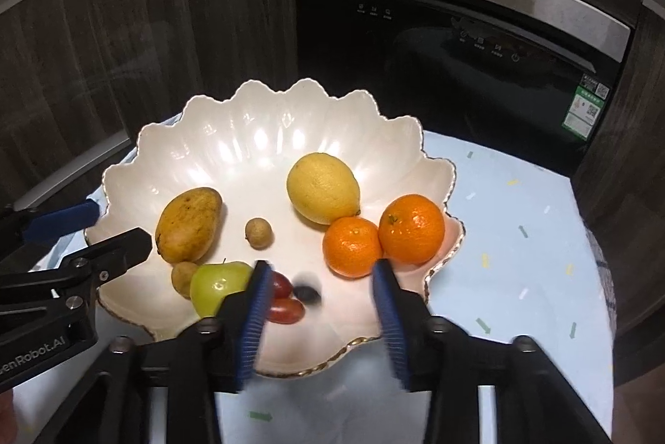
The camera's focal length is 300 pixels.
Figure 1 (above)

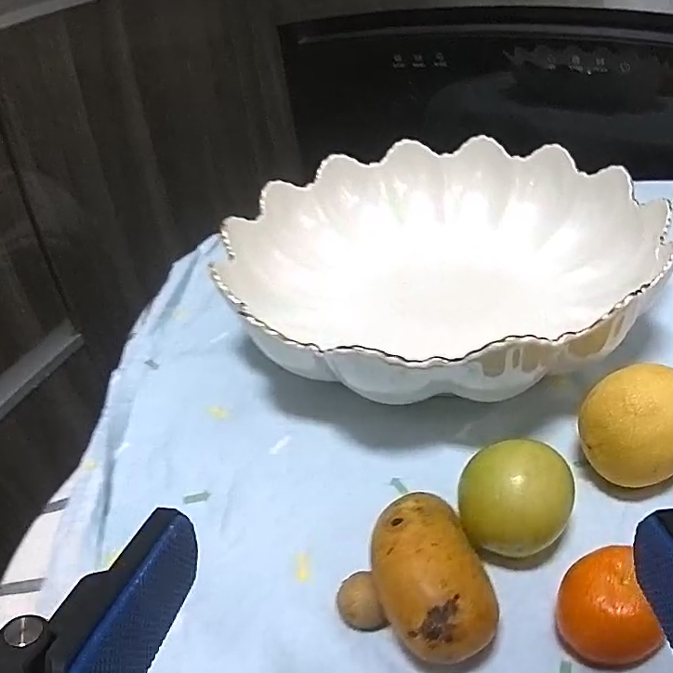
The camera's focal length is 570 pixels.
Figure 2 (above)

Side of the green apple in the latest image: right.
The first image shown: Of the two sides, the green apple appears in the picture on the left.
